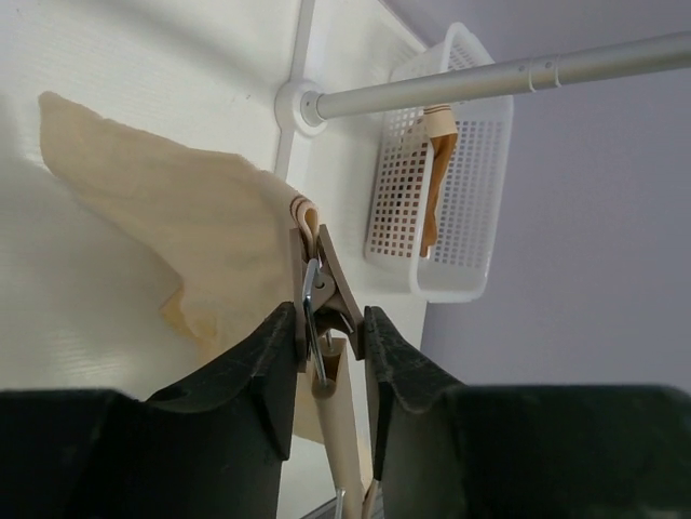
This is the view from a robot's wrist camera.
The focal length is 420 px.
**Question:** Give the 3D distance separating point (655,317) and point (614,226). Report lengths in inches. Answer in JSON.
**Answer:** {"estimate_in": 5.7}

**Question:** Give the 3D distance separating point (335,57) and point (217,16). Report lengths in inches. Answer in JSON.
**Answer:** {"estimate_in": 6.3}

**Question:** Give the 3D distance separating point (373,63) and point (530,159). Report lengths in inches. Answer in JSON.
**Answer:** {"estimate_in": 13.4}

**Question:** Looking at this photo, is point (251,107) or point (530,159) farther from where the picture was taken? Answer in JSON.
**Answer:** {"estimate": "point (530,159)"}

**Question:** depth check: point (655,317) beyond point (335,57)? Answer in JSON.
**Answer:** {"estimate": true}

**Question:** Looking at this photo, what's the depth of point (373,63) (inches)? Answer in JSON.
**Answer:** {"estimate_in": 21.5}

